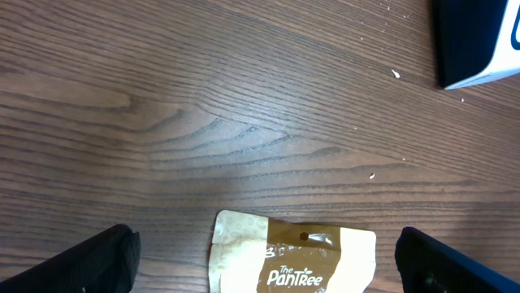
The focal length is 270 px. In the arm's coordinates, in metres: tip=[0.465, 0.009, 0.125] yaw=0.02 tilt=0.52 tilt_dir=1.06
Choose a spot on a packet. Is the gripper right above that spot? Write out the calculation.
Packet: at (275, 256)
Where the gripper would land: (215, 185)
Gap right in the picture ~ 0.047 m
Gap up in the picture ~ -0.057 m
Picture right, in the arm's axes = (cos(yaw), sin(yaw)) = (cos(0.02), sin(0.02)) = (1.000, 0.020)
Picture up, in the arm's axes = (-sin(yaw), cos(yaw)) = (-0.020, 1.000)
Move = gap right * picture right + gap up * picture up = 0.047 * (1.000, 0.020) + (-0.057) * (-0.020, 1.000) = (0.048, -0.056) m
New position = tip + move = (0.465, 0.009) + (0.048, -0.056) = (0.513, -0.047) m
Distance to move = sqrt(0.048**2 + (-0.056)**2) = 0.074 m
Lined up (within 0.02 m)? 0.074 >= 0.02, so no
